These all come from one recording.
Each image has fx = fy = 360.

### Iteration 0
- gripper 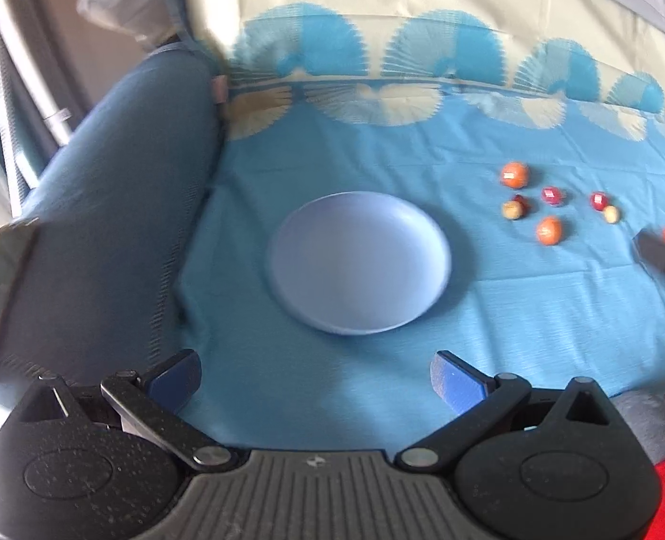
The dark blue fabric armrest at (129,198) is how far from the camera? 32.5 cm

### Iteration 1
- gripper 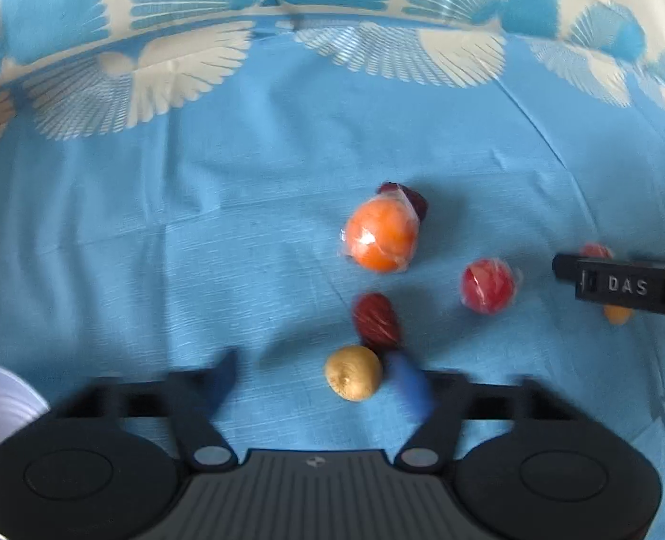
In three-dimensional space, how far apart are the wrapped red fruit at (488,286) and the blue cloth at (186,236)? 17.3 cm
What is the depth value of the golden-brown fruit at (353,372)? 15.1 cm
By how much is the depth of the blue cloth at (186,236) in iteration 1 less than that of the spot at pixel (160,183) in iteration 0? 18.0 cm
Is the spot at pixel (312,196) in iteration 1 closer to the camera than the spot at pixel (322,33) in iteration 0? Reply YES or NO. YES
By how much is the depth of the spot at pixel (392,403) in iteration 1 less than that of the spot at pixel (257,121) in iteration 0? 45.2 cm
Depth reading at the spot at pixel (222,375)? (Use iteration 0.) 32.4 cm
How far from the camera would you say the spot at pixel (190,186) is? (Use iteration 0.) 44.7 cm
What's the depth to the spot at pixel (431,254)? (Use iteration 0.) 39.7 cm
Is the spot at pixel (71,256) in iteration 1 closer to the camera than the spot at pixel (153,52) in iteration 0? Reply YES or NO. YES
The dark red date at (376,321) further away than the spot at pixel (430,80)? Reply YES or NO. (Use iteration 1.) NO
